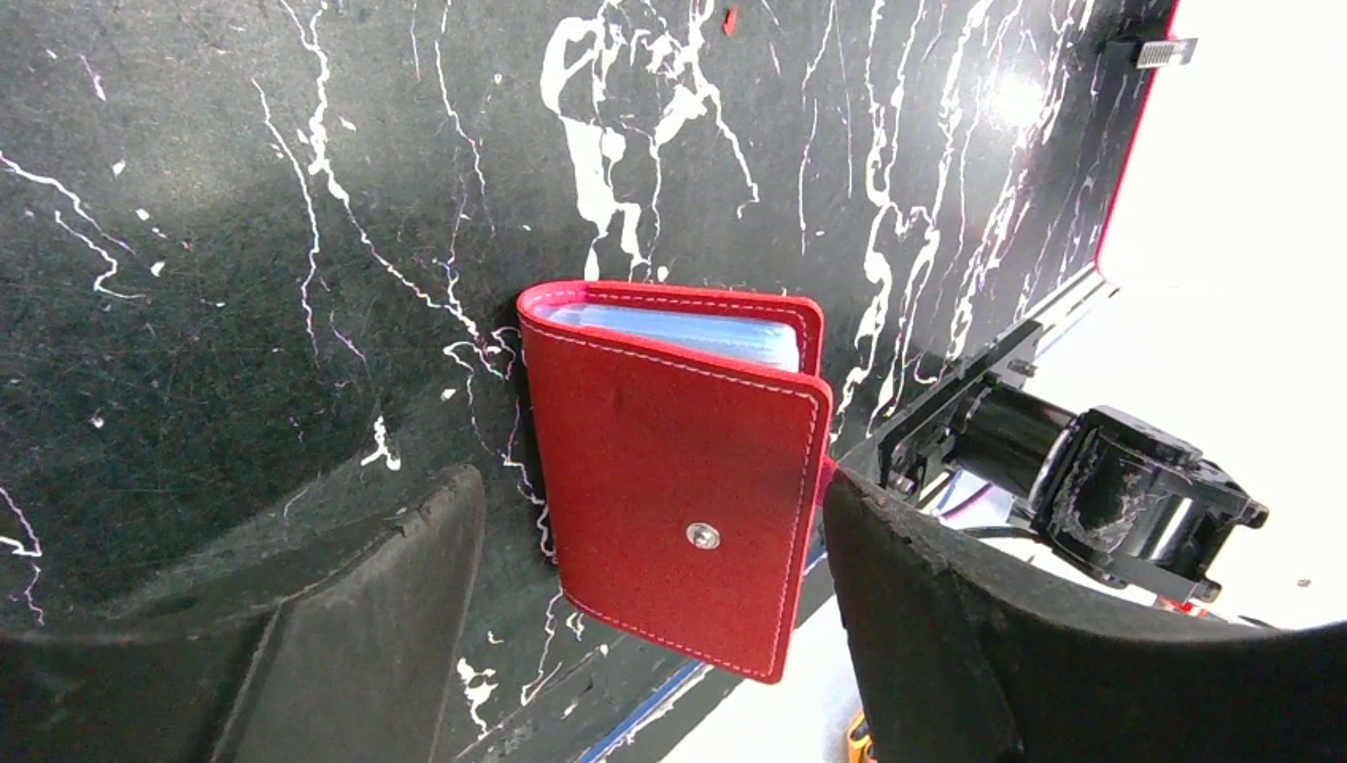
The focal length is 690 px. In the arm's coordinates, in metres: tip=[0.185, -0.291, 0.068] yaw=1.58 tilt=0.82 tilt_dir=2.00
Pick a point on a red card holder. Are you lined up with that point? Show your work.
Red card holder: pixel (680, 429)
Spot straight below the gripper: (553, 405)
Gap right in the picture ~ 0.014 m
Gap up in the picture ~ 0.000 m
Picture right, in the arm's axes = (cos(yaw), sin(yaw)) = (cos(1.58), sin(1.58)) = (-0.009, 1.000)
Picture up, in the arm's axes = (-sin(yaw), cos(yaw)) = (-1.000, -0.009)
Move = gap right * picture right + gap up * picture up = 0.014 * (-0.009, 1.000) + 0.000 * (-1.000, -0.009) = (0.000, 0.014) m
New position = tip + move = (0.185, -0.291) + (0.000, 0.014) = (0.185, -0.277) m
Distance to move = sqrt(0.000**2 + 0.014**2) = 0.014 m
Lined up (within 0.02 m)? 0.014 < 0.02, so yes
